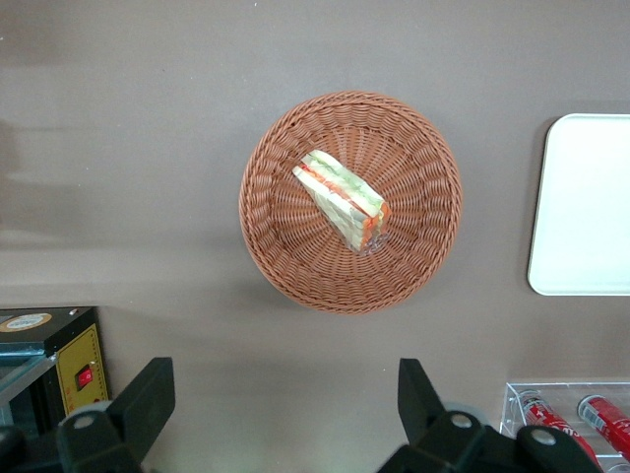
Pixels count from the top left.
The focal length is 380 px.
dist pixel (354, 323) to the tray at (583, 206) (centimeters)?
Straight line: 38 centimeters.

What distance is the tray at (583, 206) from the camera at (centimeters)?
About 56 centimeters from the camera.

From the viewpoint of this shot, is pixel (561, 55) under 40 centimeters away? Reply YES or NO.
NO.

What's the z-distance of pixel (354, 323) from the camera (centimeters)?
I'd say 60 centimeters.

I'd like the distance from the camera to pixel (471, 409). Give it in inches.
Depth: 25 inches.

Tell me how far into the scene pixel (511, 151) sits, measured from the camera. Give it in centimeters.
Roughly 54 centimeters from the viewpoint.

